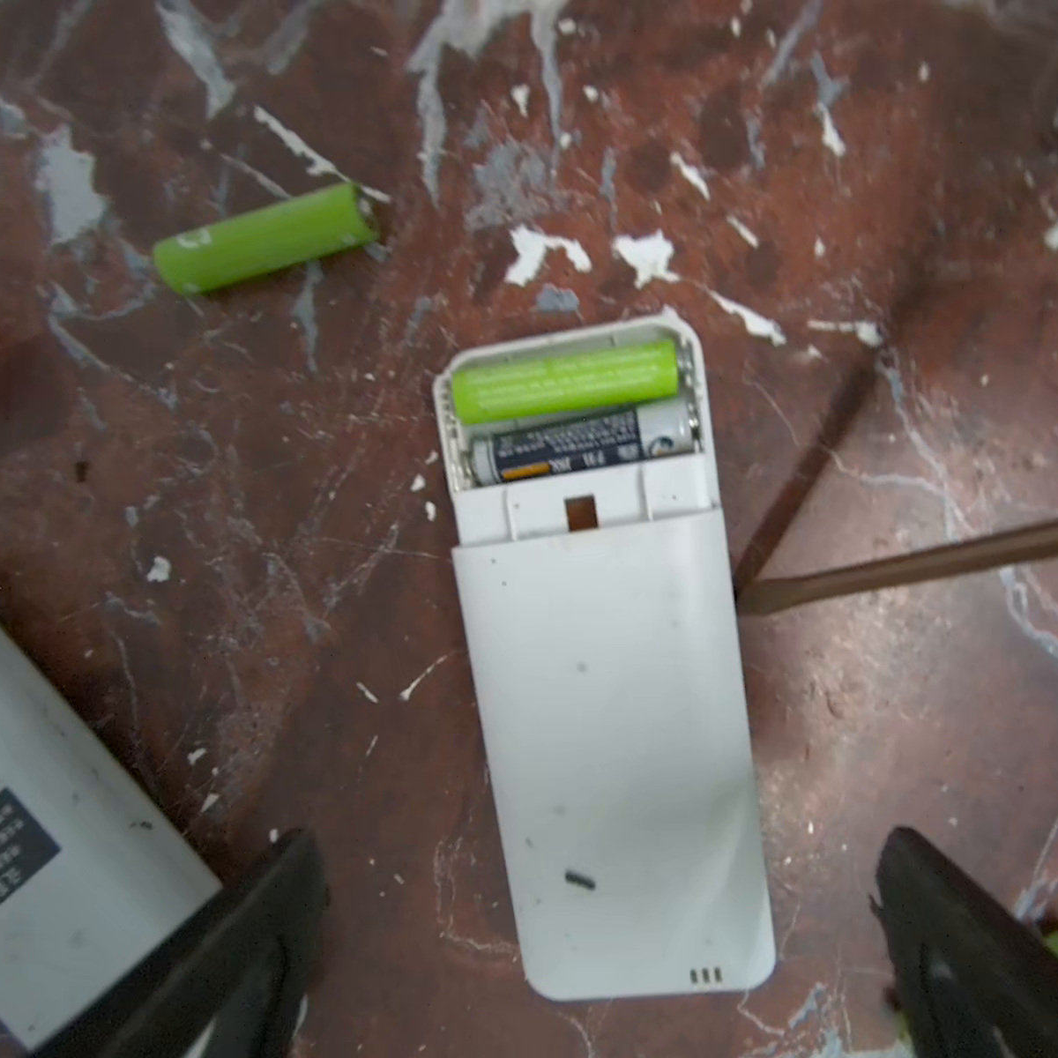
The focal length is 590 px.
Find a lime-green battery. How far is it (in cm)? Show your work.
Position in the image: (325, 222)
Edges: (159, 272), (369, 208)
Span in the image = sqrt((369 - 159)^2 + (272 - 208)^2) = 220 px
Actual span: about 4.4 cm
Distance = focal length * actual span / span in the image = 590 * 4.4 / 220 = 11.8 cm
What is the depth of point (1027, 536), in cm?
12.3
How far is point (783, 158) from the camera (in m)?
0.117
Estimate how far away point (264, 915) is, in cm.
7.9
